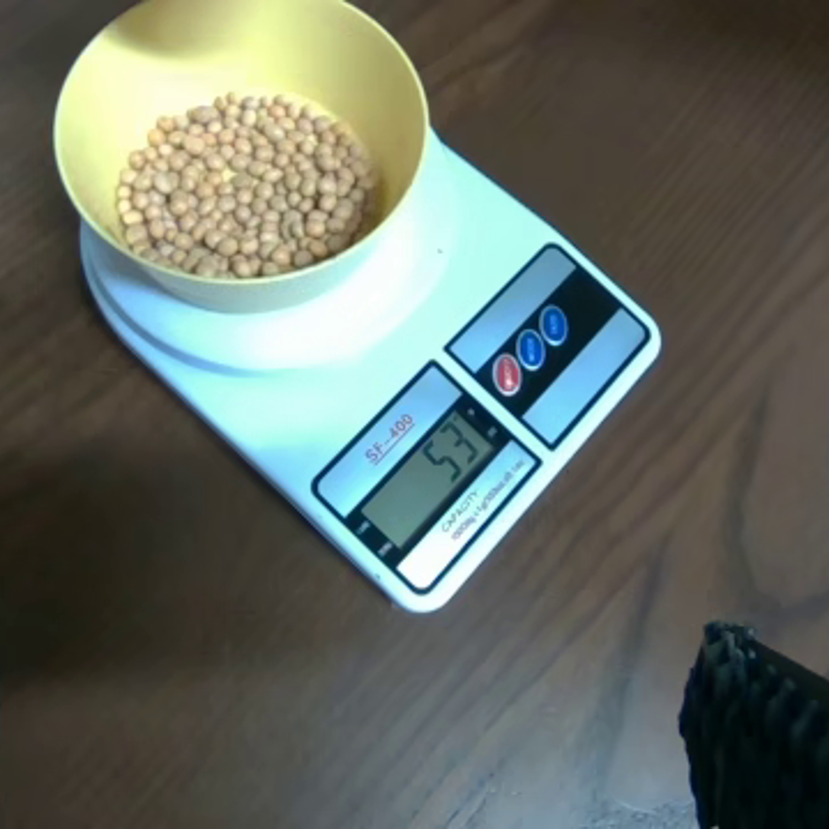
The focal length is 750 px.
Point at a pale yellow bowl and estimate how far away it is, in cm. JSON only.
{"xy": [187, 49], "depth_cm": 27.1}
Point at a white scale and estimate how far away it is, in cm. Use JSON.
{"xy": [408, 394], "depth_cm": 27.4}
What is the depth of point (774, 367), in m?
0.310
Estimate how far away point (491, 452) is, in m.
0.273
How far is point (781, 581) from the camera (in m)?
0.277
